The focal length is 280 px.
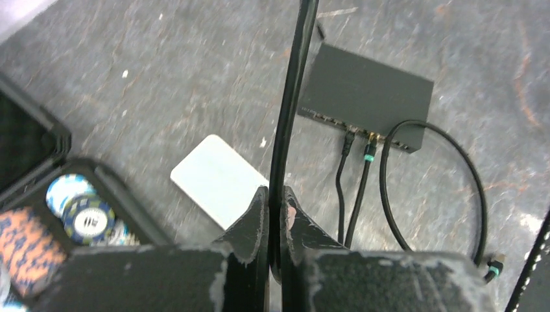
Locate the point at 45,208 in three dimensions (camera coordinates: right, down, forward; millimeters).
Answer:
(-227, 50, 268)

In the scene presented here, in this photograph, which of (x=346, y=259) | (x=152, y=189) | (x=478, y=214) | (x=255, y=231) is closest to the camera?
(x=346, y=259)

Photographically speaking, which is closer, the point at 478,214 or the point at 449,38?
the point at 478,214

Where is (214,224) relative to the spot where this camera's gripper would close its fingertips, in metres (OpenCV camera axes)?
(-0.074, 0.060, 0.178)

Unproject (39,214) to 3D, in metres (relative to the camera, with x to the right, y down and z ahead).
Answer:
(-0.229, 0.055, 0.266)

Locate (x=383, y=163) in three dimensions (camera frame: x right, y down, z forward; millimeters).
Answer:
(123, 8, 330)

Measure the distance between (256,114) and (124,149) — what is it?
168 millimetres

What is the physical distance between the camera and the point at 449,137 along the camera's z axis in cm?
37.4

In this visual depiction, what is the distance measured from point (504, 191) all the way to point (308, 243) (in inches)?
16.18

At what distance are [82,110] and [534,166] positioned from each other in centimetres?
60.1

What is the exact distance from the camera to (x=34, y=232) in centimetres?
25.1

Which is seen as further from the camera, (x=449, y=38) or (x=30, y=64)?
(x=449, y=38)

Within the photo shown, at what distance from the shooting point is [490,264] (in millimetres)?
332

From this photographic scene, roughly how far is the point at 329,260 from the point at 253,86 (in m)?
0.361

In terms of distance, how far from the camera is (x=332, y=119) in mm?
354

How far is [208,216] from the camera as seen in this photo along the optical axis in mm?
329

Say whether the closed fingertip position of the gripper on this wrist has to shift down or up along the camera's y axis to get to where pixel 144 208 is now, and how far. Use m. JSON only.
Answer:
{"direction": "down", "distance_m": 0.040}

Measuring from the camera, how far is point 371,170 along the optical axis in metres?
0.359

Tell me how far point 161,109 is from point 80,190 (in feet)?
0.438

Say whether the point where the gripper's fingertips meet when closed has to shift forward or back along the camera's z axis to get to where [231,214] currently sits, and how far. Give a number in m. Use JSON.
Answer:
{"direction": "forward", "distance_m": 0.161}

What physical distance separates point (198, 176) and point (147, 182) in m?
0.067

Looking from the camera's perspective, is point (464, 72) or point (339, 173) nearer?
point (339, 173)

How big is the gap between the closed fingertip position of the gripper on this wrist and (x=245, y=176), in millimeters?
177

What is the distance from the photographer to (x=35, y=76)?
0.355 m

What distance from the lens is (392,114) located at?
0.359 metres

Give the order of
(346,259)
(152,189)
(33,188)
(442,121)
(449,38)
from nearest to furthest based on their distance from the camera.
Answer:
(346,259), (33,188), (152,189), (442,121), (449,38)

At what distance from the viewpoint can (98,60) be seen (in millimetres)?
367
